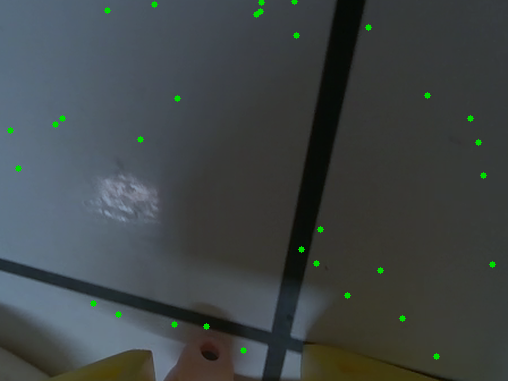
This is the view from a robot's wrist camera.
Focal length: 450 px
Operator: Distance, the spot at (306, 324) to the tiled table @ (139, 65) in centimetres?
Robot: 5.8
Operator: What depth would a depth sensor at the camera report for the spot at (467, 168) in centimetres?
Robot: 7.0
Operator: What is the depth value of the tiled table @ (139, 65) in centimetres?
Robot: 7.4
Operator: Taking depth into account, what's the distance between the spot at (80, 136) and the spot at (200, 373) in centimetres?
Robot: 5.3
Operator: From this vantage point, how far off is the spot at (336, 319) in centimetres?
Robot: 8.8
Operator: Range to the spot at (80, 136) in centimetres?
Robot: 8.2
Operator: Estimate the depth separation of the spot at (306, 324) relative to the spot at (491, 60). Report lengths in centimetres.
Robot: 2.6
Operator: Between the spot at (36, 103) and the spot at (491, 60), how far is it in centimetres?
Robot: 7.5
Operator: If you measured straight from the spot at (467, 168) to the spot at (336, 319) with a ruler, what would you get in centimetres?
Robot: 3.7
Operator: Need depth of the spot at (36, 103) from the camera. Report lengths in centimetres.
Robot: 8.1
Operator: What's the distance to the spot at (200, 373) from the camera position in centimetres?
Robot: 9.0
